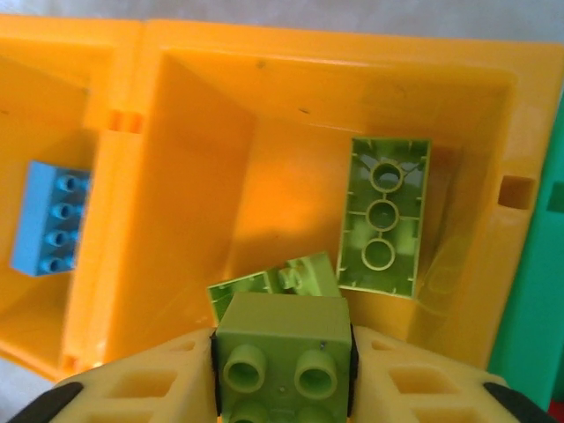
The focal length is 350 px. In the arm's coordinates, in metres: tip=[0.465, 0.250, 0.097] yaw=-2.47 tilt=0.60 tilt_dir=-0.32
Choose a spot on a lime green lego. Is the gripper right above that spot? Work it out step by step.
Lime green lego: pixel (382, 222)
Going straight down, the gripper lands at: (284, 346)
Offset right in the picture ≈ 0.022 m
Offset up in the picture ≈ 0.034 m
Picture right, in the arm's axes = (cos(yaw), sin(yaw)) = (cos(-2.47), sin(-2.47)) = (-0.783, -0.622)
Picture up, in the arm's axes = (-sin(yaw), cos(yaw)) = (0.622, -0.783)
Move = offset right · picture right + offset up · picture up = 0.022 · (-0.783, -0.622) + 0.034 · (0.622, -0.783) = (0.004, -0.040) m
Target = tip + move = (0.465, 0.250) + (0.004, -0.040) = (0.469, 0.210) m
Length of the move = √(0.004² + (-0.040)²) = 0.040 m
Lined up (within 0.02 m)? 0.040 ≥ 0.02, so no
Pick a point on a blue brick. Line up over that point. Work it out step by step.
Blue brick: pixel (51, 211)
Going straight down, the gripper lands at: (284, 346)
Offset right in the picture ≈ -0.156 m
Offset up in the picture ≈ 0.041 m
Picture right, in the arm's axes = (cos(yaw), sin(yaw)) = (cos(-2.47), sin(-2.47)) = (-0.783, -0.622)
Picture up, in the arm's axes = (-sin(yaw), cos(yaw)) = (0.622, -0.783)
Move = offset right · picture right + offset up · picture up = -0.156 · (-0.783, -0.622) + 0.041 · (0.622, -0.783) = (0.148, 0.065) m
Target = tip + move = (0.465, 0.250) + (0.148, 0.065) = (0.613, 0.315) m
Length of the move = √(0.148² + 0.065²) = 0.162 m
Already lined up (within 0.02 m)? 0.162 ≥ 0.02, so no
